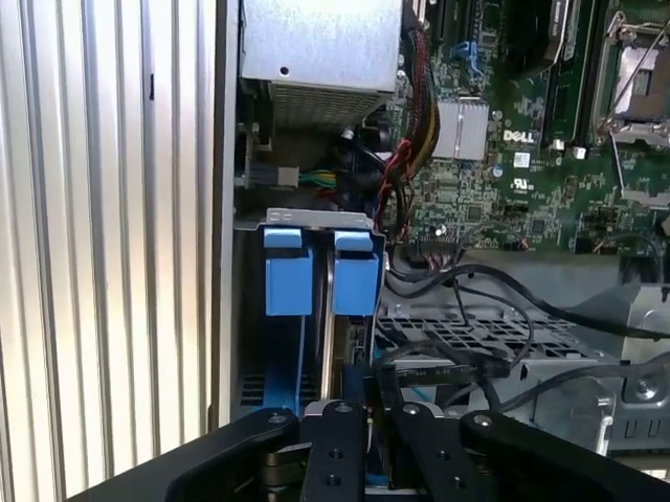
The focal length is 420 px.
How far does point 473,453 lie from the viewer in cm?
9.2

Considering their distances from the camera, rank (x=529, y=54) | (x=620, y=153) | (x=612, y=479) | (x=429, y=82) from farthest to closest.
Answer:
1. (x=620, y=153)
2. (x=529, y=54)
3. (x=429, y=82)
4. (x=612, y=479)

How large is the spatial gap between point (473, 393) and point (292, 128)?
0.22 m

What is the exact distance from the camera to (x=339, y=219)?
183 millimetres

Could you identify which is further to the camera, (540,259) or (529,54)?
(540,259)

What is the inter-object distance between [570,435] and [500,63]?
0.27m

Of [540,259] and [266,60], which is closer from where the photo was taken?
[266,60]

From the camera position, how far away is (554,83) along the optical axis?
319 millimetres

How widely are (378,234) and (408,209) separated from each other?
5.73 inches

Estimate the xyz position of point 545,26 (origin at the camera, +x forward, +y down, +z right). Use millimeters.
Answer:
(252, -142, 130)

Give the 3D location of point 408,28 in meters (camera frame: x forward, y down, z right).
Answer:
(0.236, -0.131, 0.043)

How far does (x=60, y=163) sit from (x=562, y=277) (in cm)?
42.2

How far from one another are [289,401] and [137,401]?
0.17 meters

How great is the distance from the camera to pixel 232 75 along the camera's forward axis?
0.15 meters

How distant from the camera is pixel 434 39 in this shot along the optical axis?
0.30 meters

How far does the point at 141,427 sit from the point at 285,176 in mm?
256

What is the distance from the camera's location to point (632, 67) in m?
0.33

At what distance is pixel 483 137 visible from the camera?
0.31 metres

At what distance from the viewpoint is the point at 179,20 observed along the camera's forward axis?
30.0 centimetres

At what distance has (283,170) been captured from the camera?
0.23 m

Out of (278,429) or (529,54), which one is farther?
(529,54)

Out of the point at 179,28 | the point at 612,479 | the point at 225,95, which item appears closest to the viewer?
the point at 612,479

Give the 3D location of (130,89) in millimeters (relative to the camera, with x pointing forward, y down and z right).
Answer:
(302, -123, -150)
